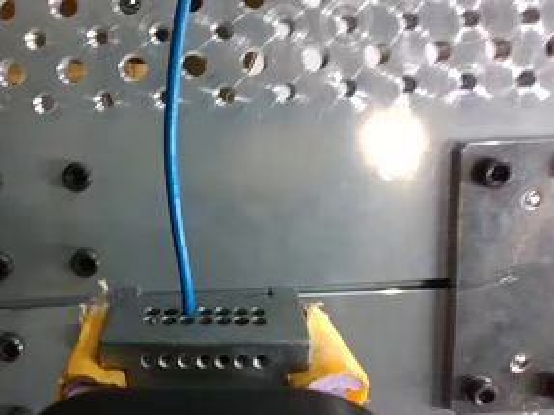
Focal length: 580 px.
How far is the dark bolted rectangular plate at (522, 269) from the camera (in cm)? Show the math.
Real size: about 9.9 cm
Edge pixels: (519, 409), (527, 139)
Size in the image = sqrt((527 - 519)^2 + (409 - 139)^2) = 270 px
Distance from the camera = focal length * real size / size in the image = 580 * 9.9 / 270 = 21.3 cm
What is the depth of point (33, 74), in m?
0.191
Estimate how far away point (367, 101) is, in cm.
19.5
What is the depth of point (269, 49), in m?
0.191
